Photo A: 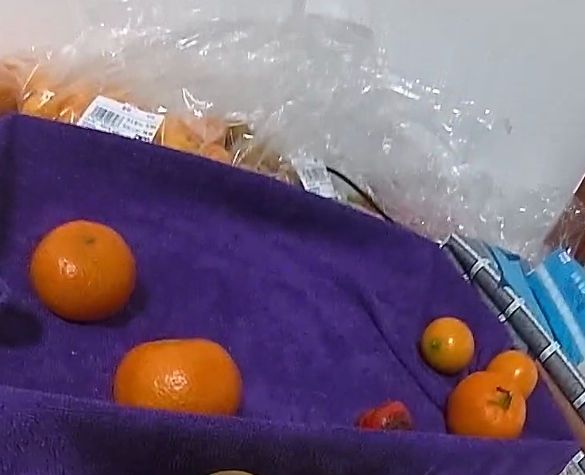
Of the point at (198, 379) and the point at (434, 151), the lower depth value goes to the point at (198, 379).
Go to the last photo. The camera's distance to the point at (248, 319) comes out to 9 in.
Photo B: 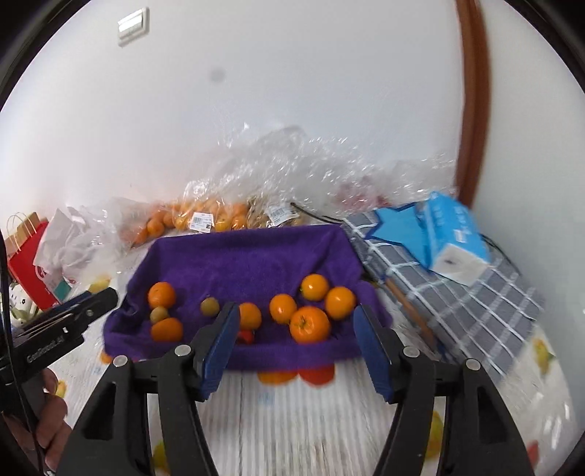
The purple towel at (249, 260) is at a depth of 14 in.
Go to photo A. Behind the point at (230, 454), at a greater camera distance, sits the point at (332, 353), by 5 in.
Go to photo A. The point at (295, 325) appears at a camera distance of 10 in.
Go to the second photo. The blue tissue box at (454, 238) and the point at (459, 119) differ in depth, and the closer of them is the blue tissue box at (454, 238).
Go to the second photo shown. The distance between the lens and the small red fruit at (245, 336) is 9 in.
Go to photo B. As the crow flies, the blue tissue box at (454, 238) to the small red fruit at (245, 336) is 11 in.
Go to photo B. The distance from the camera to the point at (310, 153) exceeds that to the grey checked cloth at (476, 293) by 7 in.
